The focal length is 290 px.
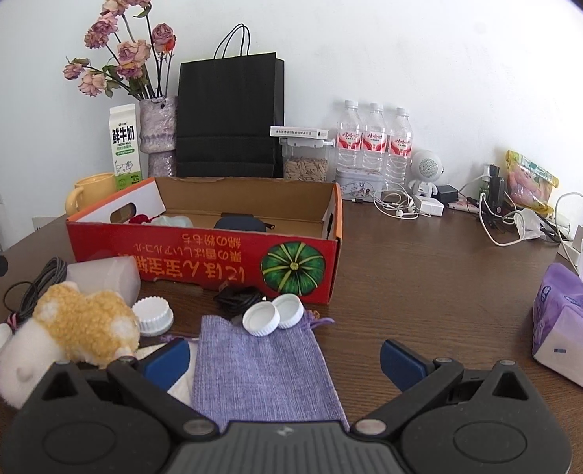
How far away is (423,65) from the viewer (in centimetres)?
60.1

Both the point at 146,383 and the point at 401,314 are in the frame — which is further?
the point at 401,314

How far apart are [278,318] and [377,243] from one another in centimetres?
25.6

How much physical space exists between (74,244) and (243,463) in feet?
1.214

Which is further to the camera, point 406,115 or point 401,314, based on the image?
point 406,115

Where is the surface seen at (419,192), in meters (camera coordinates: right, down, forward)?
(0.317, -0.117, 0.680)

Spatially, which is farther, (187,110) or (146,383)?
(187,110)

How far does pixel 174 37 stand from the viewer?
1.584 feet

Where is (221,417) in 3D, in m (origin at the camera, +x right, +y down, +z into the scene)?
(-0.043, 0.109, 0.150)

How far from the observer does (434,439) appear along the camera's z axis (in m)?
0.044

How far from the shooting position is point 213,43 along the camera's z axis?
25.92 inches

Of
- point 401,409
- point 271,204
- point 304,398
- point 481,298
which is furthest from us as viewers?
point 271,204

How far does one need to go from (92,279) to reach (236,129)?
504 millimetres

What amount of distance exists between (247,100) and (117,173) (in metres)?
0.379

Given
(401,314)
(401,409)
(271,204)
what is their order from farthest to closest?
(271,204) → (401,314) → (401,409)

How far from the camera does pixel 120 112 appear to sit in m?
0.617

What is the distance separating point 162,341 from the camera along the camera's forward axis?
0.719 feet

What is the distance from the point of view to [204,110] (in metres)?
0.637

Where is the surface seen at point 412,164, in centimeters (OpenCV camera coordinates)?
(29.7, -18.4, 66.6)

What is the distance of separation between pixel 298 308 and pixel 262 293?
4.2 cm

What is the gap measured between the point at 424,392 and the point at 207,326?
188mm

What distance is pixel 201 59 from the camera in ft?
2.226

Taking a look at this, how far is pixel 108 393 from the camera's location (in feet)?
0.220
